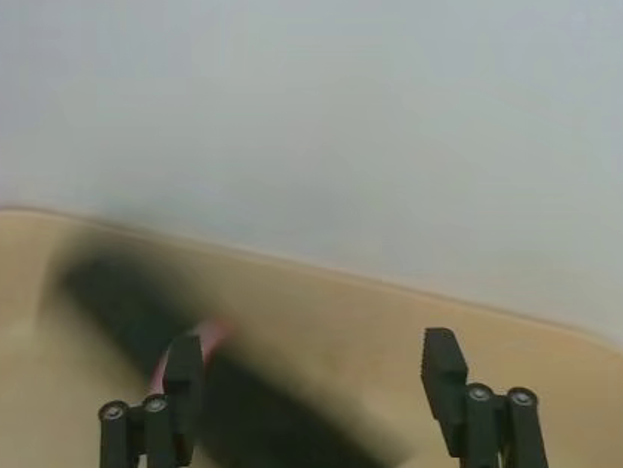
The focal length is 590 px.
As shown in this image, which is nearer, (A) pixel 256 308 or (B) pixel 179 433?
(B) pixel 179 433

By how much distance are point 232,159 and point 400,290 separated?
9.4cm

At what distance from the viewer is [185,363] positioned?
157 mm

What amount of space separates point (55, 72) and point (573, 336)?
247mm

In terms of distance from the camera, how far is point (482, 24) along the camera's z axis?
7.44 inches

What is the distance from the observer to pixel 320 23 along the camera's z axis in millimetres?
202

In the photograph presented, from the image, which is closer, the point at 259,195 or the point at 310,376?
the point at 259,195

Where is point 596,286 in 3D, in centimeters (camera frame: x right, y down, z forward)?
(11.9, 2.2, 24.6)

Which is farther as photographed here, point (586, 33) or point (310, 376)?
point (310, 376)

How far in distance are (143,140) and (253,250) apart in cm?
7.0

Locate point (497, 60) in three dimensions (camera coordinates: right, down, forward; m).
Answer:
(0.061, -0.057, 0.195)

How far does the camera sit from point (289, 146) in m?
0.239

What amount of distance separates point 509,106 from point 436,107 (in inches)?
0.97

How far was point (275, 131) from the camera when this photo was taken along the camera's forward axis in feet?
0.774

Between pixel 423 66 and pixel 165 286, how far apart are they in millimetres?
159

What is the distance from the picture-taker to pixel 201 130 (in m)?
0.243

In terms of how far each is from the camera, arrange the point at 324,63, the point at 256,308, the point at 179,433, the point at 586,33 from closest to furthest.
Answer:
the point at 179,433
the point at 586,33
the point at 324,63
the point at 256,308

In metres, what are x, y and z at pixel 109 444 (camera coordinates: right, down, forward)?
(-0.048, 0.050, 0.136)

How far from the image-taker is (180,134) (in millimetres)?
247

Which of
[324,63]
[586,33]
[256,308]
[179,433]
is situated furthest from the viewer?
[256,308]

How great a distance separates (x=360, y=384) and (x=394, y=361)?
0.081 ft

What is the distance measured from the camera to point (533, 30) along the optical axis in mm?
187

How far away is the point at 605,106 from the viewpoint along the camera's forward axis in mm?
196
